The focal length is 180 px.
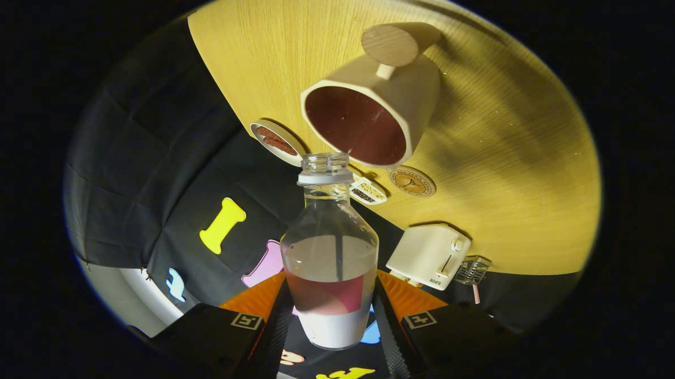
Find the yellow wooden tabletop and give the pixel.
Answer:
[511,155]

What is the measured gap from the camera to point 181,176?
70.7 cm

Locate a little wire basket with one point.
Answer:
(471, 270)

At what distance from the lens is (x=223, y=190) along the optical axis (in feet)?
2.501

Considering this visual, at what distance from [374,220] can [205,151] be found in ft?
3.021

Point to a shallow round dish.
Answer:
(277, 140)

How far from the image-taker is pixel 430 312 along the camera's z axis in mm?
66

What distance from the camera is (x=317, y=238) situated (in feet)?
0.313

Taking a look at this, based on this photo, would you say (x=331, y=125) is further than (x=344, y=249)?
Yes

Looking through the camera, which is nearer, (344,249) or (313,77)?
(344,249)

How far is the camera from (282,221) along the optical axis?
712mm

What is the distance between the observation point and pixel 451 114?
17.2 centimetres

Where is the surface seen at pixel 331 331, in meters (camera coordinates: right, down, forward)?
(-0.004, 0.119, 0.096)

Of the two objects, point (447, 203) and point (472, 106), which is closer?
point (472, 106)

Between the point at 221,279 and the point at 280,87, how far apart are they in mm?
885

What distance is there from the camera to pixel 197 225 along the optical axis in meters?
0.708

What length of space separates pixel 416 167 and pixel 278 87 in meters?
0.311

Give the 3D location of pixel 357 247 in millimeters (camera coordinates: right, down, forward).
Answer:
(11, 37, 97)

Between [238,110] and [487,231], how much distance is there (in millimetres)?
796

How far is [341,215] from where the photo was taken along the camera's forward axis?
0.338 ft
